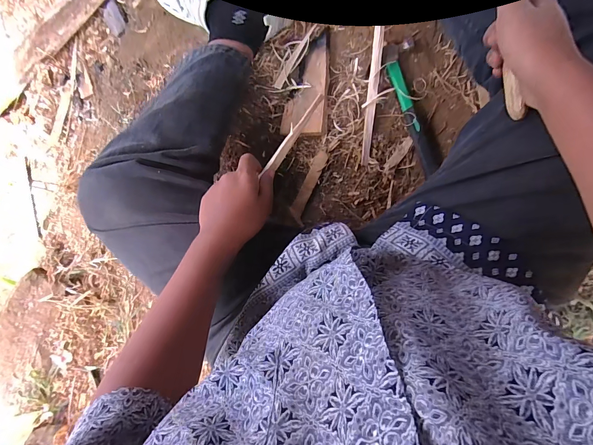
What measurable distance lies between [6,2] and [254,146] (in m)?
1.136

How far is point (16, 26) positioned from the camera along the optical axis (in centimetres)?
113.6

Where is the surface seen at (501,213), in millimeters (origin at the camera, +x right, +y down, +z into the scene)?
(225, -10, 359)

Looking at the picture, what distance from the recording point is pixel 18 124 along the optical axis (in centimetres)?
121.1

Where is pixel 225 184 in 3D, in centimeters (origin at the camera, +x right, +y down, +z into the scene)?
(-9.2, -4.9, 42.4)

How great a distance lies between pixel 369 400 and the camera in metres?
0.195

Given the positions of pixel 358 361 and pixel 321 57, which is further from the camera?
pixel 321 57

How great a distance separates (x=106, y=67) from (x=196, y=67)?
577 millimetres

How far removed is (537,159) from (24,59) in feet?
4.803

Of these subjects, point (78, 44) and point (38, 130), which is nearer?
point (78, 44)

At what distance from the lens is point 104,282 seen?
81.4cm

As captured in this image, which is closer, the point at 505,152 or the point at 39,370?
the point at 505,152

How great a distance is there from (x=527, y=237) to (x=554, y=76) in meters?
0.154

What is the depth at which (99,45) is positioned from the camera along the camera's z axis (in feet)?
3.180

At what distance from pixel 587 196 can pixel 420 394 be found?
24.1cm

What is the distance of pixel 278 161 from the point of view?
0.491 m

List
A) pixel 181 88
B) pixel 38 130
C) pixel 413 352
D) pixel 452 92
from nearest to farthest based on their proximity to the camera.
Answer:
pixel 413 352 → pixel 181 88 → pixel 452 92 → pixel 38 130

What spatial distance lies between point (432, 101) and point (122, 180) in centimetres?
53.0

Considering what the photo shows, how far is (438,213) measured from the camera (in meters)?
0.390

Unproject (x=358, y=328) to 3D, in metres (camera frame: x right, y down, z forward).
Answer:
(0.045, 0.076, 0.236)

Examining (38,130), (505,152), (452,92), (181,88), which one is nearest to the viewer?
(505,152)

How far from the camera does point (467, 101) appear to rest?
57.6 centimetres

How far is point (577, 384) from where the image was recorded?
0.545 feet
